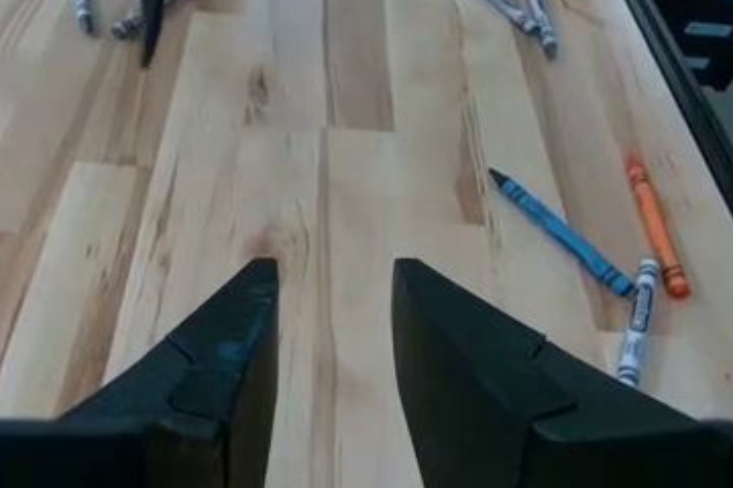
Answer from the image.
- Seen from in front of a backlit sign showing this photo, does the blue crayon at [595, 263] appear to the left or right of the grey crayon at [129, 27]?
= right
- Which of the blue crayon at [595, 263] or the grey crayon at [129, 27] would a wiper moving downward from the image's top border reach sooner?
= the grey crayon
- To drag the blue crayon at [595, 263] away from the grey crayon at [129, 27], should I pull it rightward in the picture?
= yes
